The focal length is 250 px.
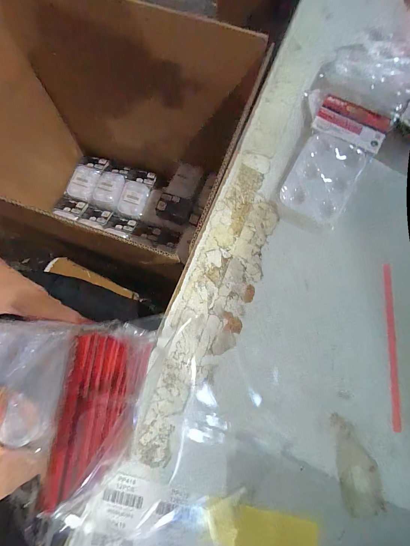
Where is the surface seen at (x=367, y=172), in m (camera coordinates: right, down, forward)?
(0.227, -0.140, 0.351)

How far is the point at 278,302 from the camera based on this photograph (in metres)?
0.32

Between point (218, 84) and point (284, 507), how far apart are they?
0.79 m

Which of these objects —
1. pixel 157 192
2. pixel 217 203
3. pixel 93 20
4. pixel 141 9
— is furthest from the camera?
pixel 157 192

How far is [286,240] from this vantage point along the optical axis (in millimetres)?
340

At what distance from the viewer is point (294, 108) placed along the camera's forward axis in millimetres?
385

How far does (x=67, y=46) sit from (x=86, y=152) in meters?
0.35

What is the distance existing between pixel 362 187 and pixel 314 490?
0.37 metres

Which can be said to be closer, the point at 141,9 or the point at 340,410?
the point at 340,410

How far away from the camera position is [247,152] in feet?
1.24

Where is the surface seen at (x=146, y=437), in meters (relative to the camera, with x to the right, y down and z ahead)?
(-0.067, 0.187, 0.286)

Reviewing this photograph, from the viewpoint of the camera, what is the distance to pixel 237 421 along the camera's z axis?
288mm

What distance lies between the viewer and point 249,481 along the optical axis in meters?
0.27

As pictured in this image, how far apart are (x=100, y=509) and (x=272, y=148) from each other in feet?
1.63

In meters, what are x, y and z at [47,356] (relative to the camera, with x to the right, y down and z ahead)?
(-0.132, 0.070, 0.210)

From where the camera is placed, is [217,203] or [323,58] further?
[323,58]

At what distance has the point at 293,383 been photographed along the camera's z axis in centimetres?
29.9

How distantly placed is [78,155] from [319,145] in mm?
916

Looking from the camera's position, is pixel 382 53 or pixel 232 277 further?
pixel 382 53

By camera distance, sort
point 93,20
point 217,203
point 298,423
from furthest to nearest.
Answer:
point 93,20 → point 217,203 → point 298,423

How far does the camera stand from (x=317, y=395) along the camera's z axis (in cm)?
29.6

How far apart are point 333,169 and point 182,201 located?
1.656ft

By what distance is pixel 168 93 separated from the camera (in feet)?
2.13
